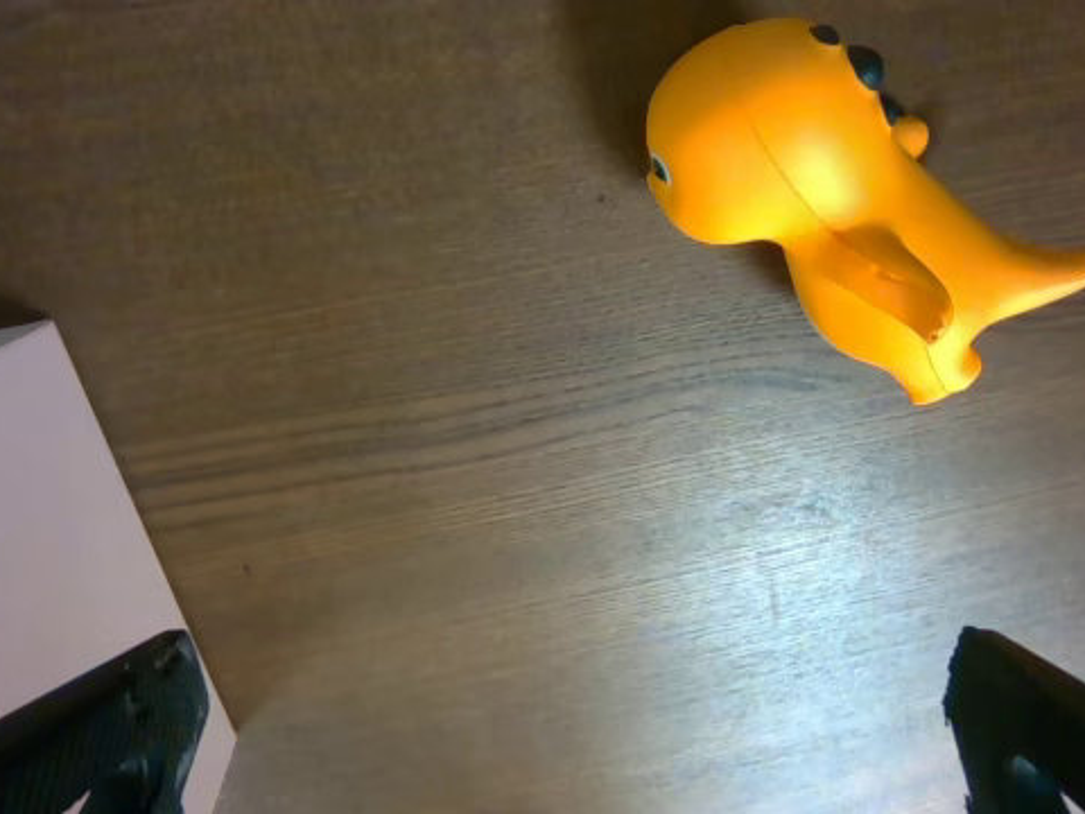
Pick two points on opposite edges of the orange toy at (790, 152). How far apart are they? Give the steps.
True size: about 12.6 cm
Opposite edges: (681, 60), (992, 323)
Size in pixels = sqrt((992 - 681)^2 + (323 - 60)^2) = 407 px
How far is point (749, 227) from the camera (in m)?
0.219
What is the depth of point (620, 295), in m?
0.273
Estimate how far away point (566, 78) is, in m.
0.244
